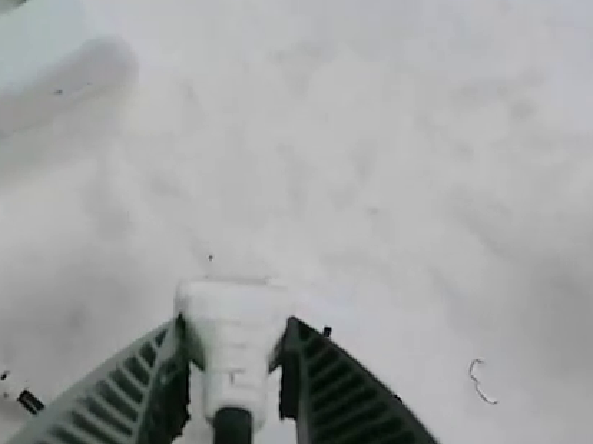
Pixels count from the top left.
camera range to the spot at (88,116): 8 inches
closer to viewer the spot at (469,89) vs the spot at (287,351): The spot at (287,351)
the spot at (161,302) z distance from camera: 8 inches
